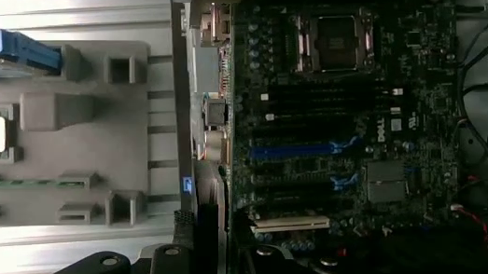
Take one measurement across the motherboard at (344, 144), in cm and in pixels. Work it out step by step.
True size ≈ 26.9 cm
Opposite edges: (337, 0), (349, 240)
Apparent size = √((349 − 337)² + (240 − 0)²) = 240 px
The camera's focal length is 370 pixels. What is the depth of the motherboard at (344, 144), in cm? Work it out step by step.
Depth = focal length × true size / apparent size = 370 × 26.9 / 240 = 41.5 cm
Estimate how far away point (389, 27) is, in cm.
41.0
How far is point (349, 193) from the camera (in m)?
0.414
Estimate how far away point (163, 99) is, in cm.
42.2
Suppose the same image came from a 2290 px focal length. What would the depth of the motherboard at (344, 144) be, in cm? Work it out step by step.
Depth = focal length × true size / apparent size = 2290 × 26.9 / 240 = 256.7 cm
